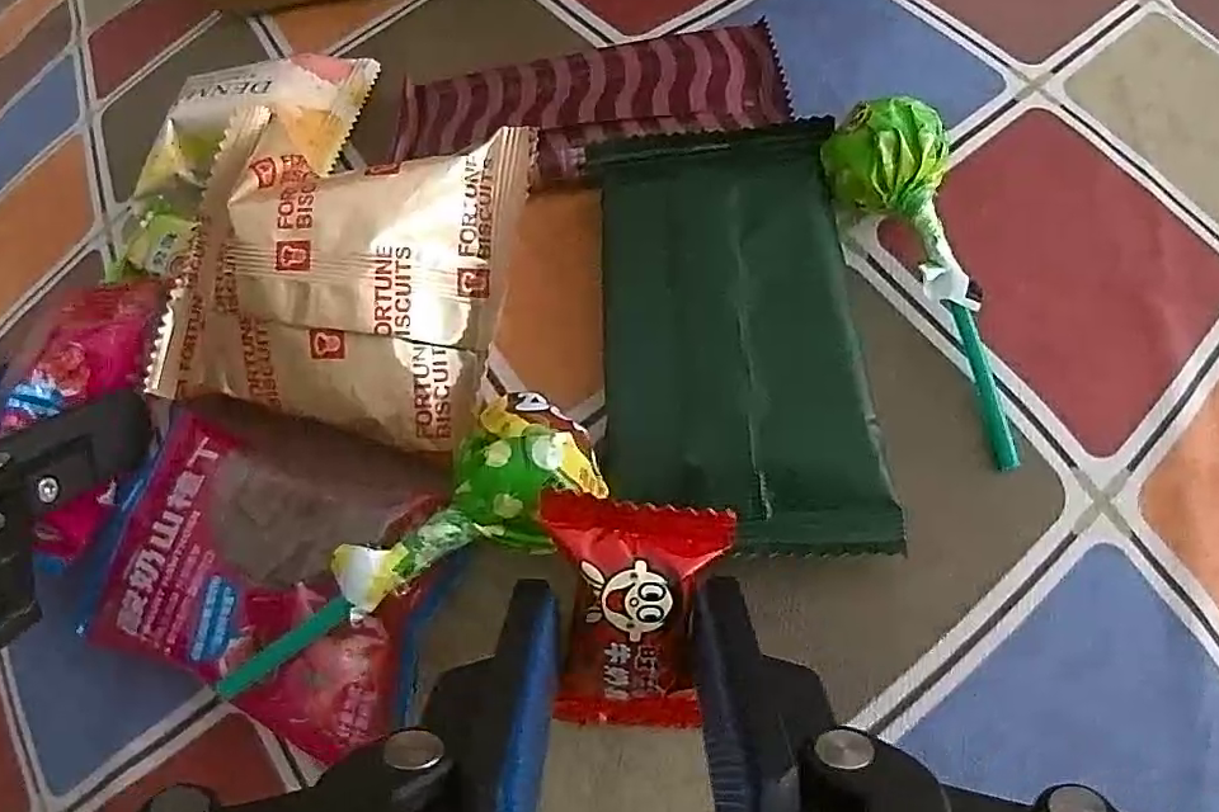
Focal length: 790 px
Does `assert z(the maroon bar at (602,89)) <= z(the small red candy at (634,609))` pass, with z the distance along the camera's optical axis?
Answer: No.
Suppose a person claims the maroon bar at (602,89) is farther from the lens than the small red candy at (634,609). Is that person wrong or right?
Answer: Right.
